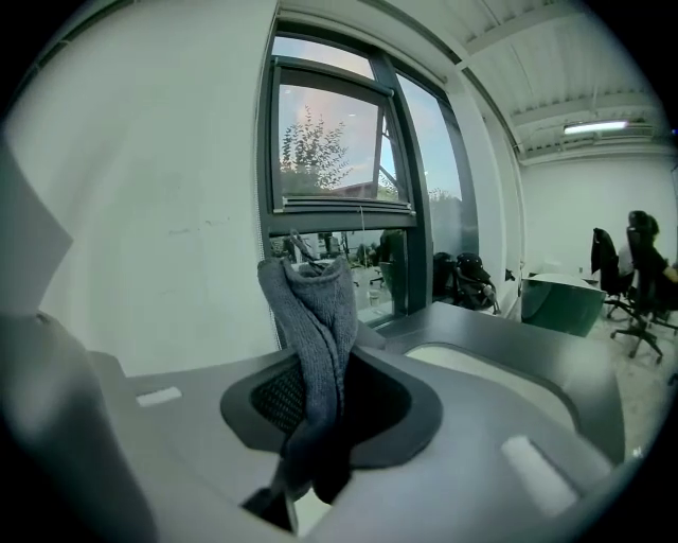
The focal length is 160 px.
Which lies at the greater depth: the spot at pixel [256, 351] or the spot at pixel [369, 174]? The spot at pixel [369, 174]
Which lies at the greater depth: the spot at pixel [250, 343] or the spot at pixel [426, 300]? The spot at pixel [426, 300]
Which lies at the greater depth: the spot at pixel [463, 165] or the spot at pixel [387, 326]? The spot at pixel [463, 165]
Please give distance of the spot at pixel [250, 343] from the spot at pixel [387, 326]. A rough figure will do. 31 centimetres
